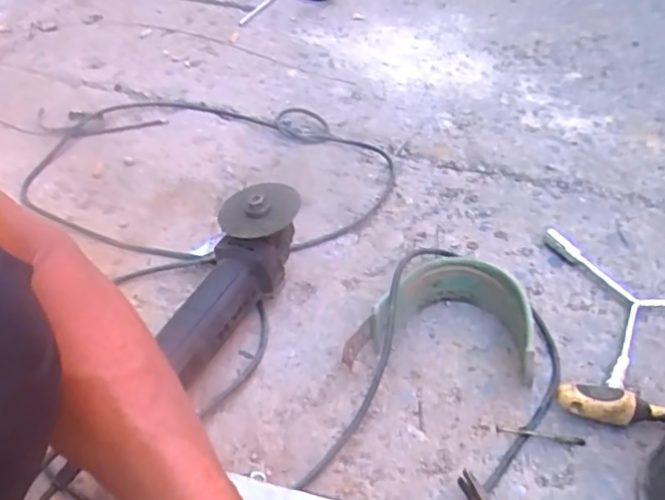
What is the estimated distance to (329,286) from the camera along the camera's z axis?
2.235 feet

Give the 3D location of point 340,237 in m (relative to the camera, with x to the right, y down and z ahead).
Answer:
(0.011, -0.016, 0.737)

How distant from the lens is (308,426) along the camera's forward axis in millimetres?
549

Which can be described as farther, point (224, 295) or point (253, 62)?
point (253, 62)

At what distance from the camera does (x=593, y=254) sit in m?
0.712

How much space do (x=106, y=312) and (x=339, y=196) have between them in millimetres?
502

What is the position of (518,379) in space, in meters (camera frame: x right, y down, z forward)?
(0.186, 0.130, 0.584)

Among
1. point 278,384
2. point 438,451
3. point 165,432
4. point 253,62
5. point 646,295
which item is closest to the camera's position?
point 165,432

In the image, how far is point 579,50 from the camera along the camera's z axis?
3.771ft

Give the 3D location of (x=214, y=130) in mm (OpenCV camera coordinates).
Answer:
(-194, -195, 945)

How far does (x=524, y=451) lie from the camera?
1.736 feet

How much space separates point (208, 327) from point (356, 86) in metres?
0.628

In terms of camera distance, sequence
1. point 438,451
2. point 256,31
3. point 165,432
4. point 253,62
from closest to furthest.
point 165,432 → point 438,451 → point 253,62 → point 256,31

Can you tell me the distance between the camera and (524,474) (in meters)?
0.514

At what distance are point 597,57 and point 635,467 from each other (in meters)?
0.869

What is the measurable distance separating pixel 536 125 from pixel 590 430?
54.4cm

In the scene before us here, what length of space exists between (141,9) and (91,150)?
595 mm

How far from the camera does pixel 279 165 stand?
34.09 inches

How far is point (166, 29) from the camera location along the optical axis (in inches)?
50.55

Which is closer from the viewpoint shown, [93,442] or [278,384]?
[93,442]

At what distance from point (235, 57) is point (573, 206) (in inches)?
28.49

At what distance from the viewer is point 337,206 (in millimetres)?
789

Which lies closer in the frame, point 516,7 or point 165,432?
point 165,432
